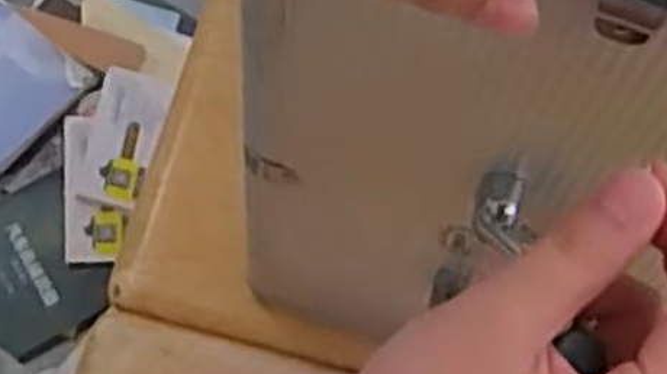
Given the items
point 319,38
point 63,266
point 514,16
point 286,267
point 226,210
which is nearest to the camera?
point 514,16

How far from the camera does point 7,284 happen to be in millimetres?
1281

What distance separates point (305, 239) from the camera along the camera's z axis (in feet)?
1.877

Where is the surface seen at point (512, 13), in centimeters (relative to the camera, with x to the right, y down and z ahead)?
(4.3, -4.2, 27.5)

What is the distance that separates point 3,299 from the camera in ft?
4.172

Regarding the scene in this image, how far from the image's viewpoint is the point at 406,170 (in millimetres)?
540

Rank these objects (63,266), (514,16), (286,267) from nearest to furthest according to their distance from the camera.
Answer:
(514,16) → (286,267) → (63,266)

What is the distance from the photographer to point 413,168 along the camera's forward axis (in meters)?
0.539

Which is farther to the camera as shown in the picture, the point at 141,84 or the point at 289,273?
the point at 141,84

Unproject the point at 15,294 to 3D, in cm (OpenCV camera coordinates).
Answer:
(-36.5, 12.4, 127.7)

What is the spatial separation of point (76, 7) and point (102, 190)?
26.3 centimetres

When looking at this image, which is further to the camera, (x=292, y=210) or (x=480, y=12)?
(x=292, y=210)

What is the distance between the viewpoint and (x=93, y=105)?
133.5 centimetres

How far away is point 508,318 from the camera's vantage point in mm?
278

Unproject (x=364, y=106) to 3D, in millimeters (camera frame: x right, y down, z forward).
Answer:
(15, -38, 530)

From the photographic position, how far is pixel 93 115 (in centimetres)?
132.6

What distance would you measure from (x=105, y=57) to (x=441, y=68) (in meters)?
0.949

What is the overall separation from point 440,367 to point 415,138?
260mm

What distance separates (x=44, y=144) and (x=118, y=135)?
0.091 meters

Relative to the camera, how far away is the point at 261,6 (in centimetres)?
34.1

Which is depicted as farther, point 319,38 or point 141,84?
point 141,84

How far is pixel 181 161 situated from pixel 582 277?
0.413 meters

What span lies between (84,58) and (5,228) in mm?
234
